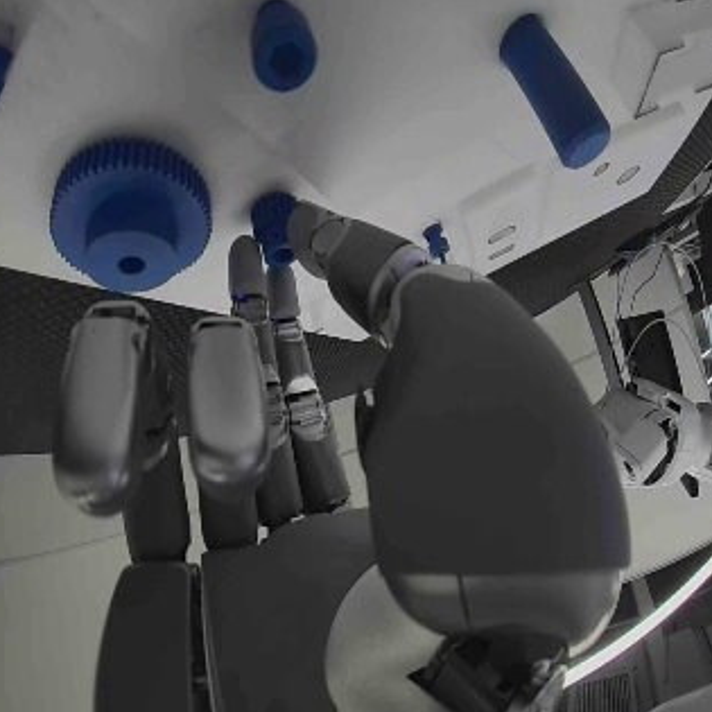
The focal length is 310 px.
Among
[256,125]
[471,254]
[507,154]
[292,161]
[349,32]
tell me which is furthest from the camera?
[471,254]

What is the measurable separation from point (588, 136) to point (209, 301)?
0.202 m

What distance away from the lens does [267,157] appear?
0.104 meters

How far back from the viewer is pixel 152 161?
75 mm

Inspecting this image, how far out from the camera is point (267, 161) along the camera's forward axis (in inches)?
4.18

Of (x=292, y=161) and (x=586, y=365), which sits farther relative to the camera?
(x=586, y=365)

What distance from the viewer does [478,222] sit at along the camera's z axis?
18.9 centimetres

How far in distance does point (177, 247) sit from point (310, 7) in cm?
7.9

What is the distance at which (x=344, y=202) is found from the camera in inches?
5.53

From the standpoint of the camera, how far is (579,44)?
75mm

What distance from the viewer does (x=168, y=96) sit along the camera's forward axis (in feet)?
0.219

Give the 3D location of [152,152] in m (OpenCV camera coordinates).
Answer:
(-0.065, -0.051, 0.076)

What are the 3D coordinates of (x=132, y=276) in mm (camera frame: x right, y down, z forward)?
(-86, -23, 98)

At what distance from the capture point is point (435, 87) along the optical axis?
91 mm

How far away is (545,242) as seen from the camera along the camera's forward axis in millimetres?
289

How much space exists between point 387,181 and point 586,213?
24.8 centimetres

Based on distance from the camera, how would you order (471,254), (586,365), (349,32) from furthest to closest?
(586,365) > (471,254) > (349,32)

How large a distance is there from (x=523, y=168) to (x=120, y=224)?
7.88 inches

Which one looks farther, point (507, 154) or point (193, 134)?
point (507, 154)

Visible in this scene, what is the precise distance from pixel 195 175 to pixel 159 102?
0.028 meters

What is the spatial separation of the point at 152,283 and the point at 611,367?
106.4 cm

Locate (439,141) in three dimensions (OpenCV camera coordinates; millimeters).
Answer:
(37, -76, 119)

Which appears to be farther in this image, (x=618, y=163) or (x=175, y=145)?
(x=618, y=163)
